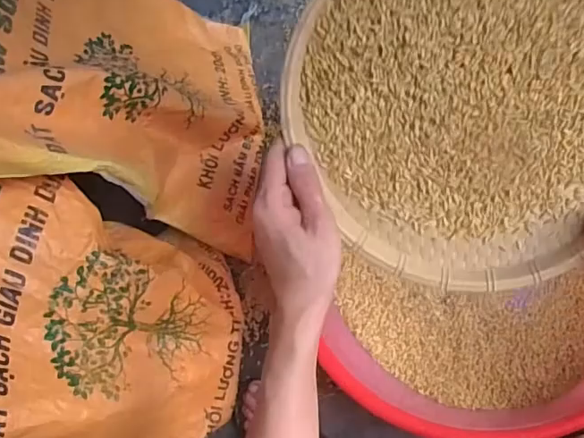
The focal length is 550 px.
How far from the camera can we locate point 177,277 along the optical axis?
1.992 feet

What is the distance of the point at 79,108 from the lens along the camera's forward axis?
53.5 centimetres

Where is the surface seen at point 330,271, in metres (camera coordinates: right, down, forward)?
(0.027, 0.037, 0.381)

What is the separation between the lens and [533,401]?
55.7 cm

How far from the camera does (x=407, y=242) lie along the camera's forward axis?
0.402 metres

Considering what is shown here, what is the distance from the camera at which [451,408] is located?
57.3 cm

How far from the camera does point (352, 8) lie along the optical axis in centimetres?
35.5

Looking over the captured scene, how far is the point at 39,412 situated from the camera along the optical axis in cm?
48.1

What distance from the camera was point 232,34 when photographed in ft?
2.852

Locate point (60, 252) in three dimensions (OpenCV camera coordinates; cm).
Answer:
(-23.8, 2.4, 52.3)

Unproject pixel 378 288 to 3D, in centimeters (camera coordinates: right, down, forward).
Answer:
(10.9, 8.6, 67.7)

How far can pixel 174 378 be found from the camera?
604 millimetres
